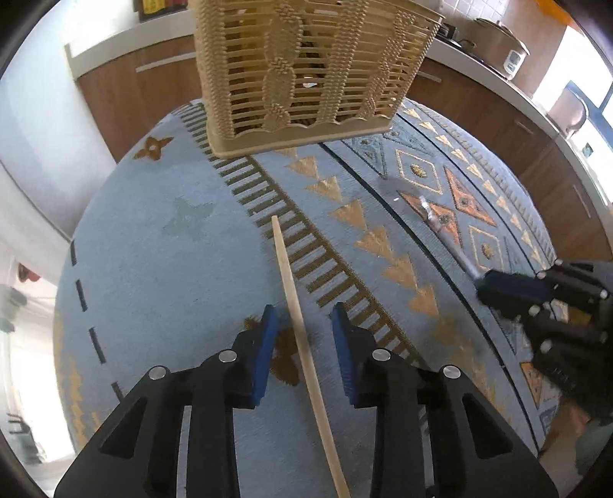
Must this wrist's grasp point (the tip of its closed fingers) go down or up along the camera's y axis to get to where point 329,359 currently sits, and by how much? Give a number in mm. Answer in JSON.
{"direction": "down", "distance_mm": 25}

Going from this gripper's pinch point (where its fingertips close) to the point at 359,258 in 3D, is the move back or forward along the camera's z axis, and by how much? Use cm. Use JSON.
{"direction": "forward", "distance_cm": 2.3}

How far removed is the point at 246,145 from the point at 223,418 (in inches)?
7.22

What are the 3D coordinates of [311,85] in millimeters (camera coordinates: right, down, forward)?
(3, -127, 144)

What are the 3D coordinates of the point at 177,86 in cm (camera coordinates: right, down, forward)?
(-24.8, -32.1, 31.5)

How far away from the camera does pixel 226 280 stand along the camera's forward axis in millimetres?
136

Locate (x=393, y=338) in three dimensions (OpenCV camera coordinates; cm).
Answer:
(5.4, 5.3, 13.4)

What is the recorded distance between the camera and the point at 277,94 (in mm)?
137

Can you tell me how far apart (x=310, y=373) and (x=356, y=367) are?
0.176ft

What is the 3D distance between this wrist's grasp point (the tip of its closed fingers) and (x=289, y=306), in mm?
11

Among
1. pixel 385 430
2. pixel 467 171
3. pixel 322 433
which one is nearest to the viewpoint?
pixel 385 430

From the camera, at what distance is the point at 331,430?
10.7 centimetres

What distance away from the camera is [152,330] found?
0.382 ft

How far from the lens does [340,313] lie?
0.112 m

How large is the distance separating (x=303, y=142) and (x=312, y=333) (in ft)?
0.505

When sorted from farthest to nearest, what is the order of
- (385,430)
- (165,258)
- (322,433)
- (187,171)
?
(187,171)
(165,258)
(322,433)
(385,430)

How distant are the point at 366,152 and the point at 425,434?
0.232 metres

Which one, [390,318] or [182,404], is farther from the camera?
[390,318]

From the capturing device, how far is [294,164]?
0.180 meters

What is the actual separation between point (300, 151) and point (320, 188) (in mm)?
44

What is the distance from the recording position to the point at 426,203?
0.185 m

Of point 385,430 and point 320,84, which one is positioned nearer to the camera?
point 385,430

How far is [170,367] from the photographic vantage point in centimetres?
11.0

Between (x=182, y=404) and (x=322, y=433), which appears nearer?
(x=182, y=404)

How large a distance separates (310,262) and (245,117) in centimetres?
11.6

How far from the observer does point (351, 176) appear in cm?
18.3

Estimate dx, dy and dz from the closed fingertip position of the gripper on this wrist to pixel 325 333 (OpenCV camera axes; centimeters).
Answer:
(1.1, 1.1, 0.1)
